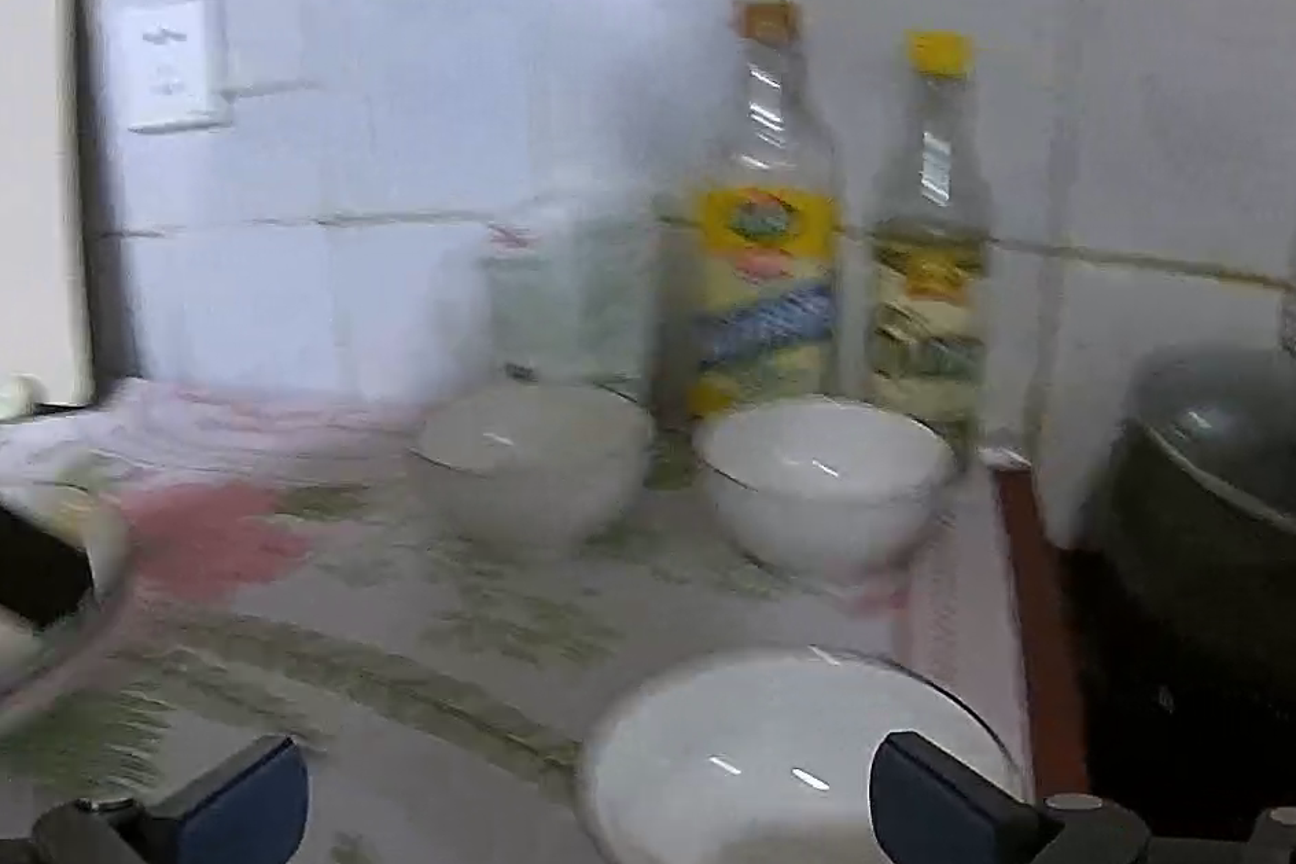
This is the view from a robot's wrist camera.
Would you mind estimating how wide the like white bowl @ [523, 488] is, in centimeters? Around 10.7 cm across.
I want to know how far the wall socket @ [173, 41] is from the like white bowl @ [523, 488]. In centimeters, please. About 45.0 cm apart.
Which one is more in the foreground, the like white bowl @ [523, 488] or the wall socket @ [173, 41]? The closer one is the like white bowl.
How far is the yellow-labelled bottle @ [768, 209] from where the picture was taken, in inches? About 20.1 in from the camera.
